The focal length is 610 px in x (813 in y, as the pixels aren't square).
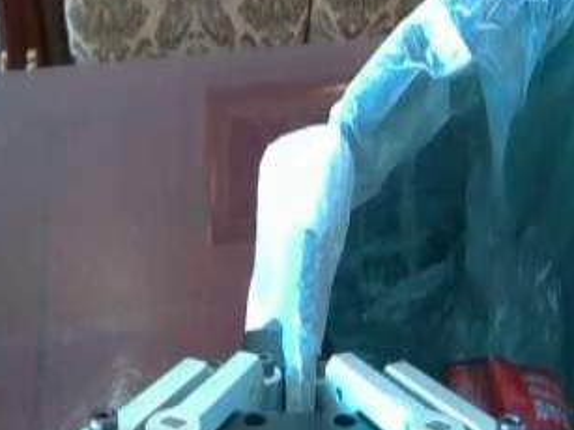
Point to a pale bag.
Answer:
(546, 98)

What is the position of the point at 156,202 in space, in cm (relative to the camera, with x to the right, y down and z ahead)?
(-15.6, -1.1, 71.8)

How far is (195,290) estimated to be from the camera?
2.095 feet

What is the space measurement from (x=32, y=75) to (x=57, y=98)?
73 mm

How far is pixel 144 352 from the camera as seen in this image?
1.926 feet

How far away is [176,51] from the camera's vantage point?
1.252 meters

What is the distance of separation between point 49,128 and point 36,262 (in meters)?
0.198

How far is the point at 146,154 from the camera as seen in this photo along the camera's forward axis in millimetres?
773

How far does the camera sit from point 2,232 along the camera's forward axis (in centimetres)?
67.5

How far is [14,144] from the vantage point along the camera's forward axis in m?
0.774

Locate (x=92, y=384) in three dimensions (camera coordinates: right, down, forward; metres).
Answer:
(-0.179, 0.116, 0.562)

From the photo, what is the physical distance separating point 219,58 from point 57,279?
404 mm

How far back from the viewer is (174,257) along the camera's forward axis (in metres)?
0.668

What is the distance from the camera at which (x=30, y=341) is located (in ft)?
1.930

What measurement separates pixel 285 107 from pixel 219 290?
0.942ft

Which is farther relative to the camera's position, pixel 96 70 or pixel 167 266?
pixel 96 70
